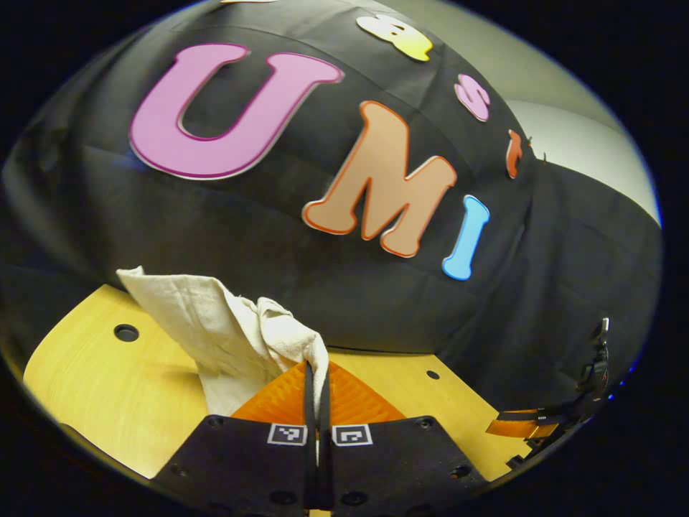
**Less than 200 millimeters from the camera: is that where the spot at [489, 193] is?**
no

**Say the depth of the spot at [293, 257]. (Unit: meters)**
Estimated at 0.399 meters.

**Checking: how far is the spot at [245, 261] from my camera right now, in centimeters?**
Estimated at 37.2 centimeters.

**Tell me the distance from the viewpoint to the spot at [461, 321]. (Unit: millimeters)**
Looks like 748 millimeters.

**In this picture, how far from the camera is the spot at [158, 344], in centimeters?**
It's roughly 29.6 centimeters from the lens.

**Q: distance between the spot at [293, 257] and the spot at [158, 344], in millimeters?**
It comes to 331 millimeters.

